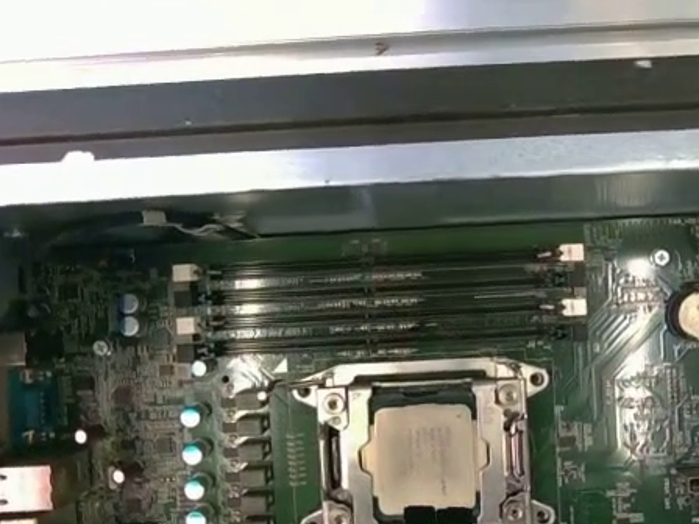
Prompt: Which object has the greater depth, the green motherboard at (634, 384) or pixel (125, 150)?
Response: The green motherboard at (634, 384)

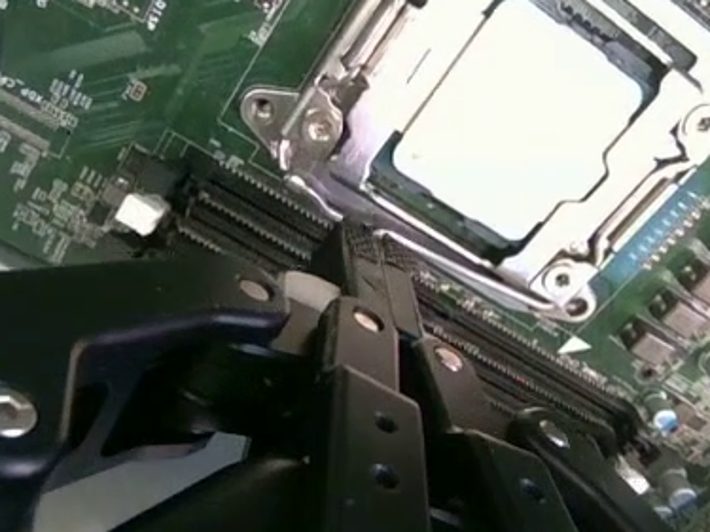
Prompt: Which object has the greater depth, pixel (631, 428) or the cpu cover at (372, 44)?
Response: Pixel (631, 428)

